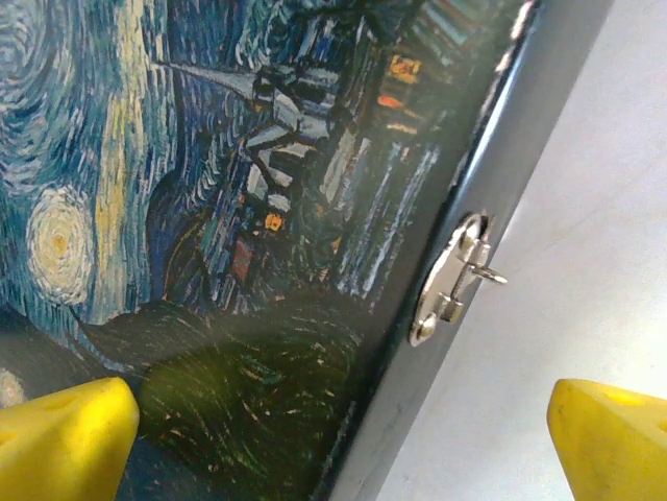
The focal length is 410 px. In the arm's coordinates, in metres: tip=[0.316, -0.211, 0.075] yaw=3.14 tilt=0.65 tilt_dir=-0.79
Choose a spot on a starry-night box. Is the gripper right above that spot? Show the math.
Starry-night box: at (208, 209)
Going straight down, the gripper lands at: (340, 402)
Error right in the picture ≈ -0.016 m
Error up in the picture ≈ 0.044 m
Picture right, in the arm's axes = (cos(yaw), sin(yaw)) = (cos(3.14), sin(3.14)) = (-1.000, 0.002)
Picture up, in the arm's axes = (-sin(yaw), cos(yaw)) = (-0.002, -1.000)
Move = error right × picture right + error up × picture up = -0.016 × (-1.000, 0.002) + 0.044 × (-0.002, -1.000) = (0.016, -0.044) m
Goal = tip + move = (0.316, -0.211) + (0.016, -0.044) = (0.332, -0.255) m
Distance to move = √(0.016² + (-0.044)²) = 0.047 m
Lined up (within 0.02 m)? 0.047 ≥ 0.02, so no
